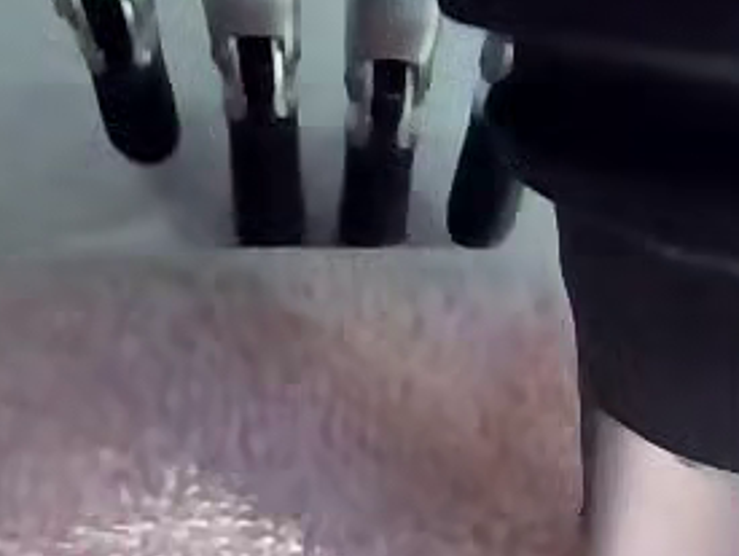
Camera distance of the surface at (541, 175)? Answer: 3.0 in
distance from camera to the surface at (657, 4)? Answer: 2.5 in
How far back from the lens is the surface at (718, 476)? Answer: 3.0 in
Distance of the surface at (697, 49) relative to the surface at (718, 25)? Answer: 0.1 in
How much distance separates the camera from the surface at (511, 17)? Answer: 2.8 in
